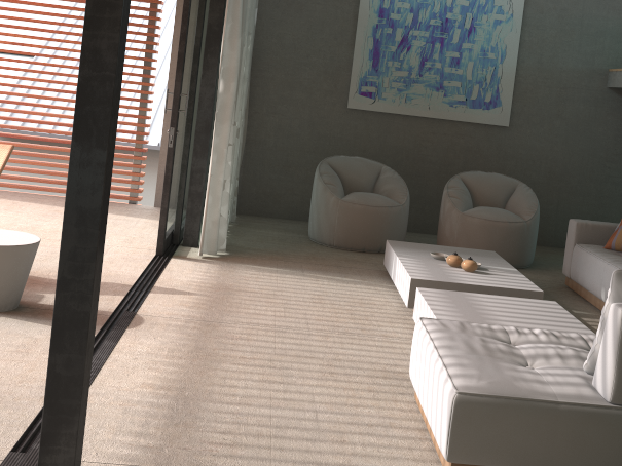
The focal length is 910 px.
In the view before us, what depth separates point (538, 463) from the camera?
349cm

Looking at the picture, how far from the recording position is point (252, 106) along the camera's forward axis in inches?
368

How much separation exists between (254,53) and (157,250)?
3032 millimetres

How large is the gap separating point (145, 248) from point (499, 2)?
14.9 ft

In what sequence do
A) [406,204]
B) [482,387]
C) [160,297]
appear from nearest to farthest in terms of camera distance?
[482,387] < [160,297] < [406,204]

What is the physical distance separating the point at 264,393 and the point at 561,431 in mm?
1431

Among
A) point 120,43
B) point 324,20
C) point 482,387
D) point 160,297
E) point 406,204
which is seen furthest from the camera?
point 324,20

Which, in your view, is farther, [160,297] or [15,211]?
[15,211]

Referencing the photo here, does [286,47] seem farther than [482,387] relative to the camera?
Yes

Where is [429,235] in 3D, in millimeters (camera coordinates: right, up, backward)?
(1243, -25, -9561)

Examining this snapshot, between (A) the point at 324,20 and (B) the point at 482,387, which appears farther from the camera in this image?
(A) the point at 324,20

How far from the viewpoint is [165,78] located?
1393 centimetres

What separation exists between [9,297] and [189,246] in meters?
2.42

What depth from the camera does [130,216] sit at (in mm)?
8815

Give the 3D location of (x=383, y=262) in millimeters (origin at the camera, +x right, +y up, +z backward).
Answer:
(596, -234, -7461)

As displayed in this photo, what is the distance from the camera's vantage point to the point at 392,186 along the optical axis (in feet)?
27.9

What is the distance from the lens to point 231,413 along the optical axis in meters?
4.04

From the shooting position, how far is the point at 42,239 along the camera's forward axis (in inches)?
287

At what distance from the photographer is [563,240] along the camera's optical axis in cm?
969

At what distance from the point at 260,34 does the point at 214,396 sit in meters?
5.74

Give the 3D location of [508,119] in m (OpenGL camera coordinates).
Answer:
(2.08, 1.19, -9.43)

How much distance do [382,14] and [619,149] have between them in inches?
115

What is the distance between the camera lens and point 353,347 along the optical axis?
5.20m
